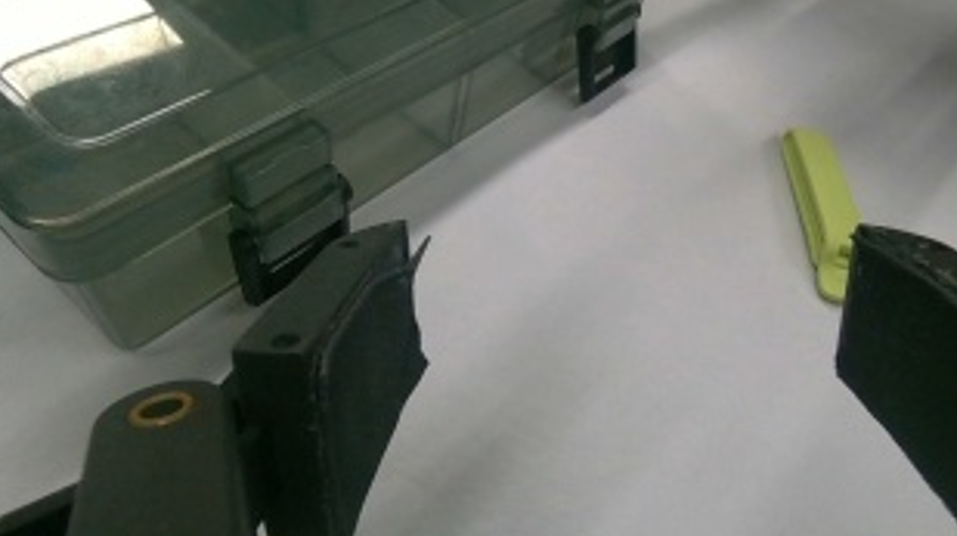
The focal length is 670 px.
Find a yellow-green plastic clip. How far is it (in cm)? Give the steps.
Location: (828, 209)
Edges: (802, 219), (853, 206)
Size in pixels = sqrt((853 - 802)^2 + (219 - 206)^2) = 53 px
True size: about 1.5 cm
Depth = focal length * true size / size in pixels = 670 * 1.5 / 53 = 19.0 cm
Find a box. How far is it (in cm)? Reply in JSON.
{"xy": [190, 48], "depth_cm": 13.6}
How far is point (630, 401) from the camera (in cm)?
16.3
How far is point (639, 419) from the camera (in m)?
0.160
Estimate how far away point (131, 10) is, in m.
0.140
